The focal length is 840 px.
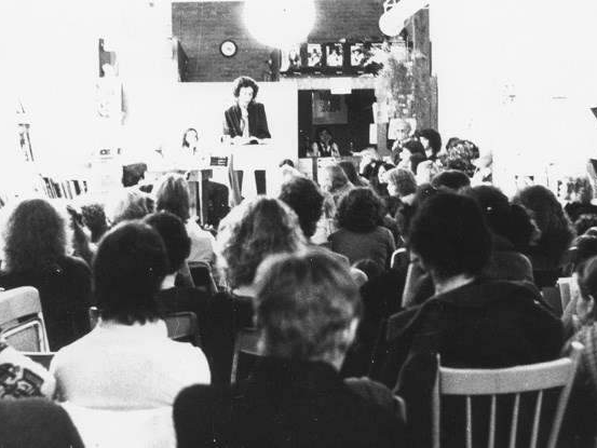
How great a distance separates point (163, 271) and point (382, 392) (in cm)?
79

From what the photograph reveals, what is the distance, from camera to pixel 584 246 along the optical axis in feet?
12.3

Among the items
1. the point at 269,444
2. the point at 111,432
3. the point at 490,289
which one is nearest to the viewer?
the point at 269,444

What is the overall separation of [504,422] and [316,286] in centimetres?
80

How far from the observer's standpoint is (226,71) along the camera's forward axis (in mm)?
14152

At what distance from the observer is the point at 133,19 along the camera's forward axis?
42.9 ft

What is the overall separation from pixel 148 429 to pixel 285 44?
7090mm

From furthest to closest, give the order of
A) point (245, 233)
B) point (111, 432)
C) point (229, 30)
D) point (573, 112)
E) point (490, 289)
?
point (229, 30) > point (573, 112) > point (245, 233) > point (490, 289) > point (111, 432)

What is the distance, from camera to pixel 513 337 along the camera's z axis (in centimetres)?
220

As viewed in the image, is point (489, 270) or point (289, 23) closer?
point (489, 270)

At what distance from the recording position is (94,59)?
9.69 m

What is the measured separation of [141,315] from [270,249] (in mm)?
1016

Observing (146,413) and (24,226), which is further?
(24,226)

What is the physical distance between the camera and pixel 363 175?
1003cm

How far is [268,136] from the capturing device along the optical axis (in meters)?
8.31

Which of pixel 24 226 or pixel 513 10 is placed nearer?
pixel 24 226

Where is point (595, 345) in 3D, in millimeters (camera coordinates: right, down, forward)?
(852, 350, 2433)

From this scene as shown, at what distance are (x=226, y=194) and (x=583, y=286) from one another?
5.81 m

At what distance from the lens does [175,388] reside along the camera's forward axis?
2.02 meters

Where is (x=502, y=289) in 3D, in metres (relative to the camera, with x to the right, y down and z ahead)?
(0.55, 0.18, 2.28)

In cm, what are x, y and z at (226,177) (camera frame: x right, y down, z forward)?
(-73, -47, 856)

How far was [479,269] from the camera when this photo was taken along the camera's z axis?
2418 millimetres

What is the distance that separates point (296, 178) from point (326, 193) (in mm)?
1213
